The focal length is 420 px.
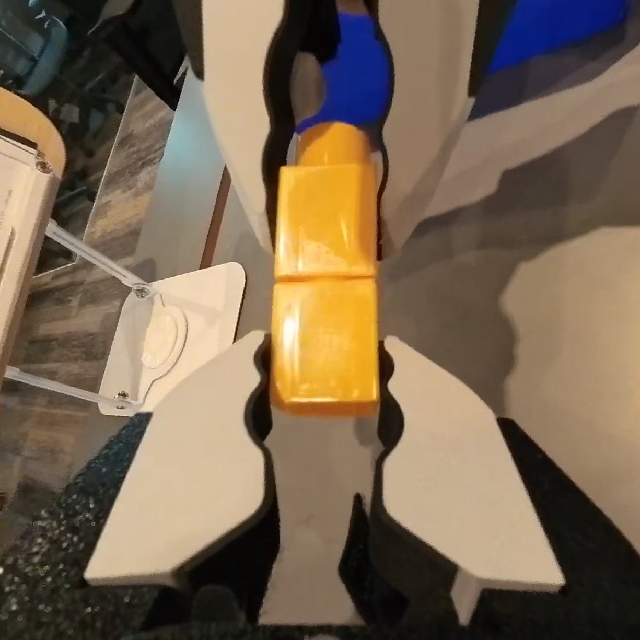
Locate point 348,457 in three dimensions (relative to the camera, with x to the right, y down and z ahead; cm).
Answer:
(2.1, 10.1, 29.0)

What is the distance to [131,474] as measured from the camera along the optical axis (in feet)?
0.248

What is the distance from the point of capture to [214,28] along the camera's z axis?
132 millimetres

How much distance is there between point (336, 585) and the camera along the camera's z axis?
25.8 cm

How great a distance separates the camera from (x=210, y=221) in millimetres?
515

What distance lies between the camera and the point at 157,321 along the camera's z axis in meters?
0.479

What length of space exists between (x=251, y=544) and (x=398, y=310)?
0.262m

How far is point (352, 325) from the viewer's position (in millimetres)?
122

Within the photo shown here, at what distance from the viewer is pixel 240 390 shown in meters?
0.100

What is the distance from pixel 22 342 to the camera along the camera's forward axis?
8.596 feet

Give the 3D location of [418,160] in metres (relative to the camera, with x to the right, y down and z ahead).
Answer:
(0.030, -0.047, 0.136)

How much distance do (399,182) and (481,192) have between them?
0.201 metres

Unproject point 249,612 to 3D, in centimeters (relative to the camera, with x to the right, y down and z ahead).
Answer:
(-5.1, 21.3, 27.9)

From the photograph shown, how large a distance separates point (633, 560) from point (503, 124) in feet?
1.076

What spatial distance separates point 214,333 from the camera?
425mm
